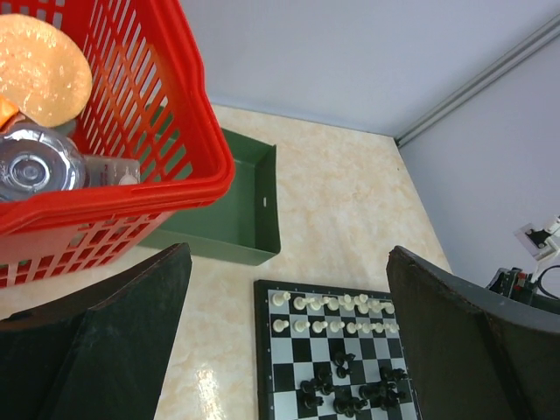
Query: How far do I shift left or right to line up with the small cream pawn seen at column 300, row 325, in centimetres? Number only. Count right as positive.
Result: 2.0
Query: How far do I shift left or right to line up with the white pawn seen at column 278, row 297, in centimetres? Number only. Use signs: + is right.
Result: -1.0
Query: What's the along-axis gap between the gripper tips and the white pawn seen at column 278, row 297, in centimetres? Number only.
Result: 13.0
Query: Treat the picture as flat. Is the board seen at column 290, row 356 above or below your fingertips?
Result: Below.
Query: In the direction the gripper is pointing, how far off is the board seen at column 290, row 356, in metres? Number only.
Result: 0.061
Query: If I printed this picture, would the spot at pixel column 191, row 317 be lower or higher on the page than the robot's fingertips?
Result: Lower.
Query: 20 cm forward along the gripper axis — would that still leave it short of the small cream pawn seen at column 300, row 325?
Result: Nope.
